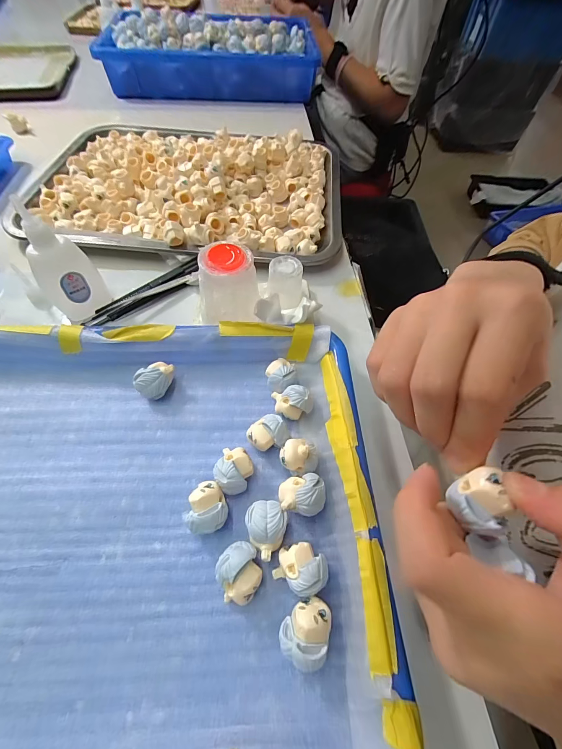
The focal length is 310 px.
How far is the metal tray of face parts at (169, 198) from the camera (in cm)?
36.7
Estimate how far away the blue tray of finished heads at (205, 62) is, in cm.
55.7
